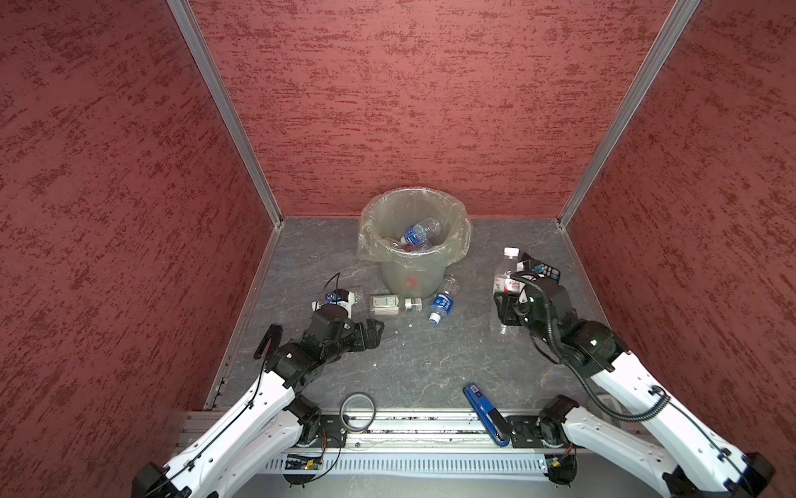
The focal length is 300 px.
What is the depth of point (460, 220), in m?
0.836
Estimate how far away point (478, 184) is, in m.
1.132
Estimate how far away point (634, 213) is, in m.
0.892
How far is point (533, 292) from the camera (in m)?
0.542
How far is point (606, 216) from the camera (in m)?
1.017
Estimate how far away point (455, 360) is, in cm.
87.8
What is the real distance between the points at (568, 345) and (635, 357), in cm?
9.6
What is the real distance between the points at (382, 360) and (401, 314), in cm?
15.1
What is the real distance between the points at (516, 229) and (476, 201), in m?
0.200
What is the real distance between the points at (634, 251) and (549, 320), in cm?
57.8
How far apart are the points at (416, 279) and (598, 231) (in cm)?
68.3
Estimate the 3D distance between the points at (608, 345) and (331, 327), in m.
0.488
